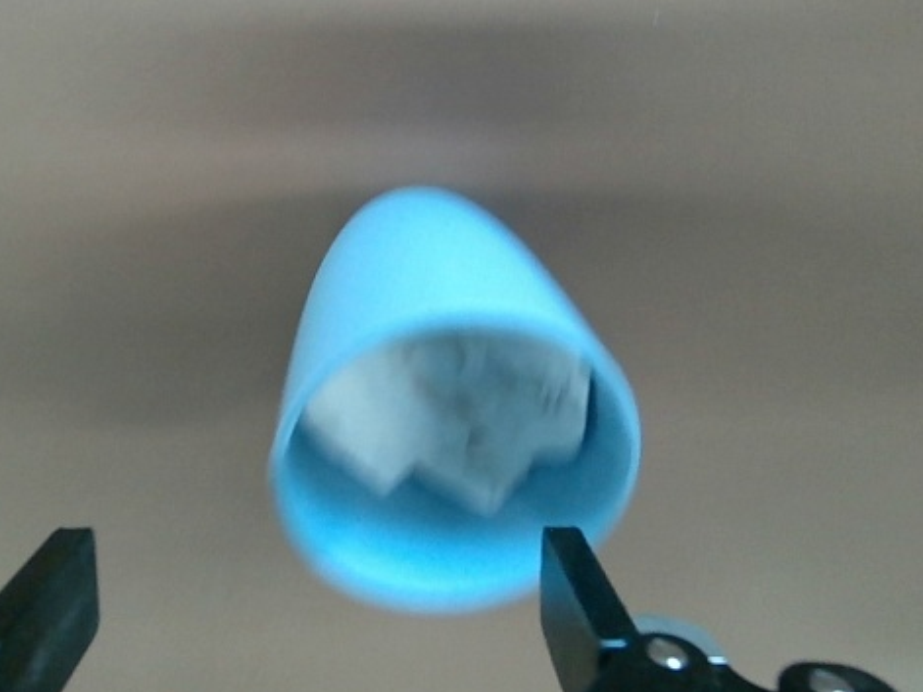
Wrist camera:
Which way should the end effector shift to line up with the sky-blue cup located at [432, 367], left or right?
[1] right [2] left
1
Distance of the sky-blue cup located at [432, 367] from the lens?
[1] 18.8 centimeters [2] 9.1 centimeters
1
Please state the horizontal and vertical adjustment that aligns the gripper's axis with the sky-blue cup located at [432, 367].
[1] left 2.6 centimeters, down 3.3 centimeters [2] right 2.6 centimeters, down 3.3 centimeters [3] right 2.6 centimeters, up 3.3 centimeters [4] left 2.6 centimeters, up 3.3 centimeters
3
